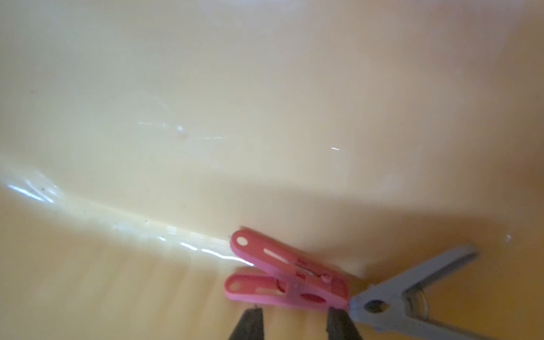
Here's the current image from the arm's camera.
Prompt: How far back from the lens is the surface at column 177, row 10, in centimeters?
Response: 9.1 cm

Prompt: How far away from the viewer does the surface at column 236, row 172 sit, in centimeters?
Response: 11.2 cm

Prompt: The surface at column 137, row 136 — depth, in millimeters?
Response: 117 mm

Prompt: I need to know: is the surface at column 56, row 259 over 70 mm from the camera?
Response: Yes

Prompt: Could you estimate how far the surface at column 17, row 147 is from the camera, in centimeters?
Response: 13.8 cm

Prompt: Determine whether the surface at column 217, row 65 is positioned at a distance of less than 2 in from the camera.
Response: No

